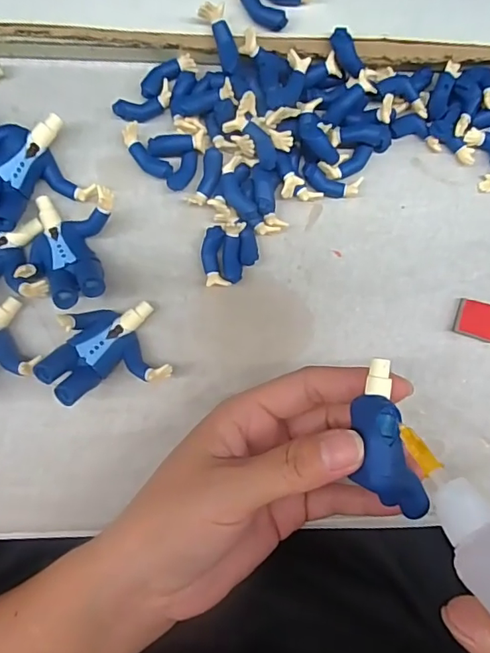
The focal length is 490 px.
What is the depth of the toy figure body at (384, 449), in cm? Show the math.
Opposite edges: (373, 360), (418, 519)
True size ≈ 5.9 cm
Size in the image = √((418 − 373)² + (519 − 360)²) = 165 px
Depth = focal length × true size ÷ size in the image = 490 × 5.9 ÷ 165 = 17.5 cm
